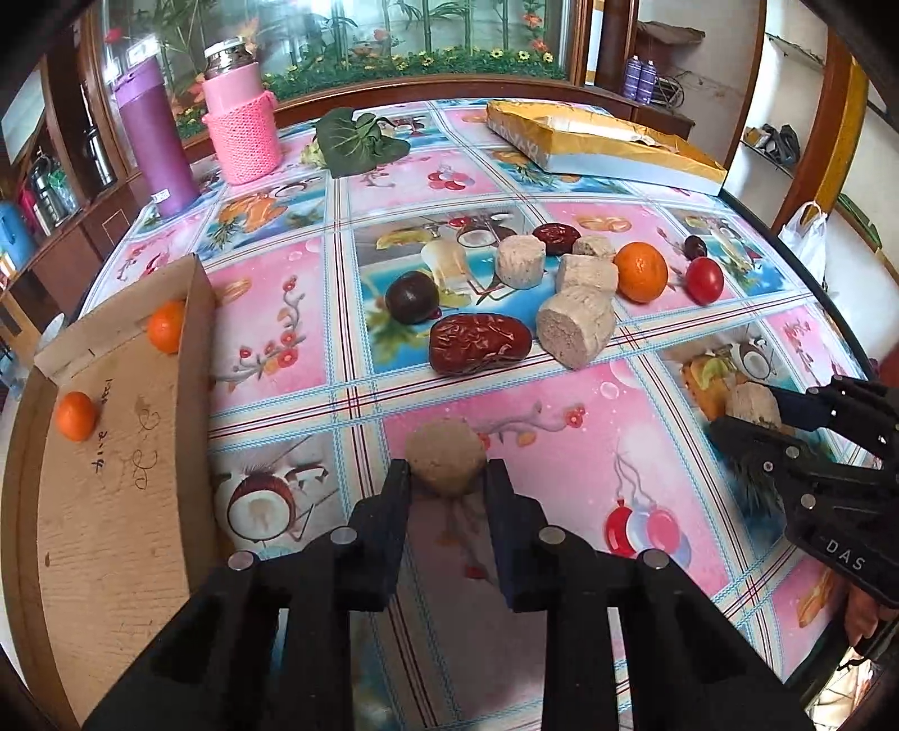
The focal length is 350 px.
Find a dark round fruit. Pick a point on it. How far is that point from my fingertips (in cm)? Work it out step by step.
Where the fingertips would meet: at (447, 468), depth ≈ 13.1 cm
Dark round fruit: at (411, 297), depth ≈ 16.1 cm
Ahead = object depth - fingertip depth = 16.1 - 13.1 = 3.0 cm
Right of the fingertips ≈ -1.7 cm
Down from the fingertips ≈ -7.3 cm
Straight-line distance = √(ahead² + right² + down²) = √(3.0² + (-1.7)² + (-7.3)²) = 8.1 cm
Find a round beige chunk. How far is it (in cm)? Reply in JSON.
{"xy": [446, 457], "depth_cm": 11.3}
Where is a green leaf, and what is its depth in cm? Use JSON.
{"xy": [359, 140], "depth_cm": 27.7}
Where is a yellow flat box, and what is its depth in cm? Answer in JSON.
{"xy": [595, 147], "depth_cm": 25.3}
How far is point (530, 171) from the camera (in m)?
0.29
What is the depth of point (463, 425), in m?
0.12
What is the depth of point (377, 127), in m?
0.29
